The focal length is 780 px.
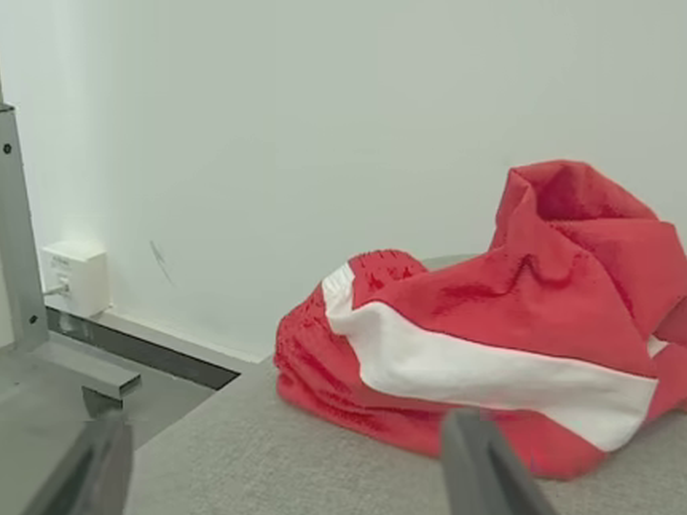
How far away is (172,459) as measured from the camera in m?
0.351

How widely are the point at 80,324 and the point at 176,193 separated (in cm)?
27.2

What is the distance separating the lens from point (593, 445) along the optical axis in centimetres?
32.0

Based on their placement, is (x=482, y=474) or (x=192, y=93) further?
(x=192, y=93)

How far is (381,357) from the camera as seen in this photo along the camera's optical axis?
0.328 meters

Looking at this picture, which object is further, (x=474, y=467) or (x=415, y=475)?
(x=415, y=475)

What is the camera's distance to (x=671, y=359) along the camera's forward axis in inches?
14.18

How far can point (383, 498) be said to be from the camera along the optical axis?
1.032ft

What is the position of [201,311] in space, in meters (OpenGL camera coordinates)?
(-0.184, -0.070, -1.000)

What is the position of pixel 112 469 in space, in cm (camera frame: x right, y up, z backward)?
(-2.8, -2.6, -9.0)

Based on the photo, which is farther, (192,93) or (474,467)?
(192,93)

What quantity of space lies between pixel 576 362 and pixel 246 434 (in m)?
0.156

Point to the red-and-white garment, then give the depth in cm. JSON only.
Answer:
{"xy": [531, 302], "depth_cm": 32.7}

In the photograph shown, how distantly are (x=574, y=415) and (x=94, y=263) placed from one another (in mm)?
850

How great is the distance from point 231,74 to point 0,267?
358mm

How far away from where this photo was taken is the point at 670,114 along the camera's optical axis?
0.704m

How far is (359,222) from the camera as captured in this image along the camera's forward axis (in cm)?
86.4

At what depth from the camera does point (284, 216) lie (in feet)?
2.973
